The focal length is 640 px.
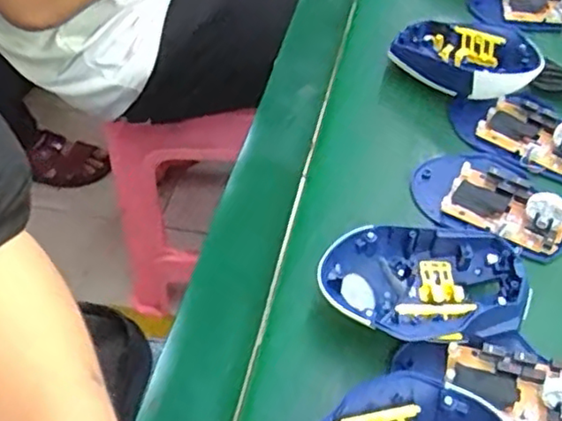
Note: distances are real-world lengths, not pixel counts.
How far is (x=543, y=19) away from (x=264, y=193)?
301 mm

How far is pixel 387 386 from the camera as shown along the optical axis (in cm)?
32.3

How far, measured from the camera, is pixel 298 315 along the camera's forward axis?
0.396m

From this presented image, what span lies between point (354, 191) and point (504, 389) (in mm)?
171

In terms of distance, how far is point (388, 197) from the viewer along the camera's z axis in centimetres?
44.0

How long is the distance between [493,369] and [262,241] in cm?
16.6

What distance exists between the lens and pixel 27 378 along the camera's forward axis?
0.270 m

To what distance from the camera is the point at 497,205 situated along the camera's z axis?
0.423 m

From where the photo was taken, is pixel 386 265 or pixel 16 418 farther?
pixel 386 265

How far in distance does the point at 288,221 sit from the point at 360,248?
67 millimetres

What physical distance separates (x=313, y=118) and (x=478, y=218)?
0.147 metres

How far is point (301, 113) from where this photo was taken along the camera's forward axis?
19.27 inches

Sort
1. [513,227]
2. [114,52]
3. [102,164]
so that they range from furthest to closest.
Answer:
[102,164] → [114,52] → [513,227]

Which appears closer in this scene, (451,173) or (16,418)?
(16,418)

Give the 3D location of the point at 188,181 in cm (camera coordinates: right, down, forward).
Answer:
(-19.7, -6.2, 140.4)

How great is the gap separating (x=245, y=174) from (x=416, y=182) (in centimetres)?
12.2

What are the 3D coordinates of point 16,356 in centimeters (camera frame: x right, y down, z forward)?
(-10.9, 6.1, 27.9)

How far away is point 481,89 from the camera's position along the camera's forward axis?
46.3 centimetres

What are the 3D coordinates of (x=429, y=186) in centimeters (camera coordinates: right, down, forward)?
(10.4, -1.7, 44.4)

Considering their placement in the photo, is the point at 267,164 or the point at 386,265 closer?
the point at 386,265

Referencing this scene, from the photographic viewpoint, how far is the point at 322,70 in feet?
1.669

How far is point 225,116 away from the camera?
0.904 metres

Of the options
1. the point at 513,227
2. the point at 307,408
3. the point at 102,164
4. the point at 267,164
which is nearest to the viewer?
the point at 307,408
